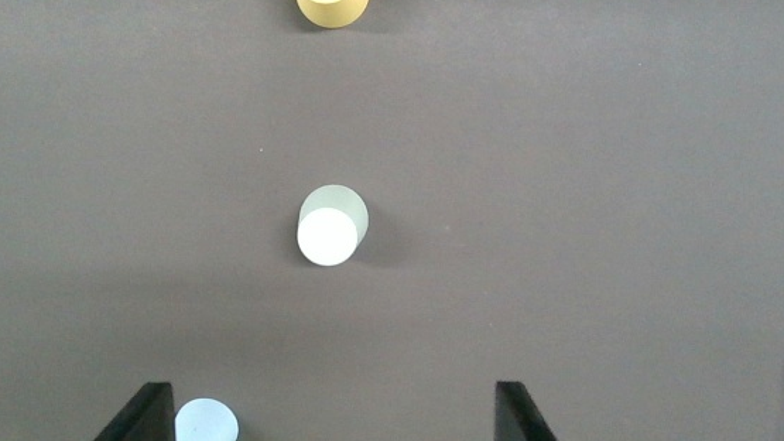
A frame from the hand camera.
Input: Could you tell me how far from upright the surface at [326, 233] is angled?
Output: 87 degrees
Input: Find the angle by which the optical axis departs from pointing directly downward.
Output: 11 degrees
